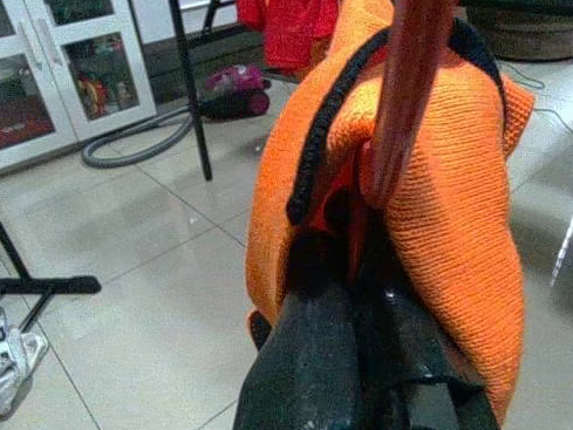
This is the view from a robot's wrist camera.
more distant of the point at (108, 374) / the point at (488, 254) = point at (108, 374)
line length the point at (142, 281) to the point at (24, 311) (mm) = 278
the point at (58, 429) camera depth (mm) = 925
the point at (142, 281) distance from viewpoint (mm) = 1234
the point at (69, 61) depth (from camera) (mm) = 1684
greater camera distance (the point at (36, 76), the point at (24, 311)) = point at (36, 76)
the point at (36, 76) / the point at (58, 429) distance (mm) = 1200
